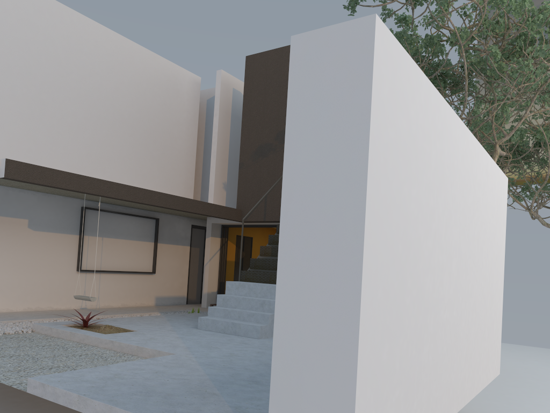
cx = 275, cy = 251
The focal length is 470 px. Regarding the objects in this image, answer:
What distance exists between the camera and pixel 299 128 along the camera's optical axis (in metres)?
2.49

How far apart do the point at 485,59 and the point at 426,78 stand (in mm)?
5877

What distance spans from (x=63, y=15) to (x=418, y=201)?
8867 mm

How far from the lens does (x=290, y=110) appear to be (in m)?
2.53

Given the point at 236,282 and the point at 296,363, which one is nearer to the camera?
the point at 296,363

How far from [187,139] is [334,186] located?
10095 mm

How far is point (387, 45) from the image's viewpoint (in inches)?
95.3

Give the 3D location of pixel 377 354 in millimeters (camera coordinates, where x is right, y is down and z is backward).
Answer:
(524, 528, -2430)

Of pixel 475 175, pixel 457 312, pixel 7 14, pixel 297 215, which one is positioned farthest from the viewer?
pixel 7 14

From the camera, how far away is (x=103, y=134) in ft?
32.2

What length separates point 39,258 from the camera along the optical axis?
8.77 m

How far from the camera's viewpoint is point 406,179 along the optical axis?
272 centimetres

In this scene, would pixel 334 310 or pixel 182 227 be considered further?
pixel 182 227

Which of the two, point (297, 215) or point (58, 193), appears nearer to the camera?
point (297, 215)

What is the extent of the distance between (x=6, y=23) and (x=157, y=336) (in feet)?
20.4

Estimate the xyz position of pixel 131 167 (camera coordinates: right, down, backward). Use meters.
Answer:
(-3.16, -1.84, -10.42)

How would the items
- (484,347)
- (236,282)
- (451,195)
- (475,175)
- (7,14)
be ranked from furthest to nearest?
(7,14), (236,282), (484,347), (475,175), (451,195)

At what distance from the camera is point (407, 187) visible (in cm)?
274

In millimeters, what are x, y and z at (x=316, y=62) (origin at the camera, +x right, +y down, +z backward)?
(213, -981, -2461)

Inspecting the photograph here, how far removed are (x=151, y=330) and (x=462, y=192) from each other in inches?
182

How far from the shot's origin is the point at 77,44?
926 centimetres

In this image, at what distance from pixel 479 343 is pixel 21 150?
26.3 ft

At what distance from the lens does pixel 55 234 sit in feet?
29.5
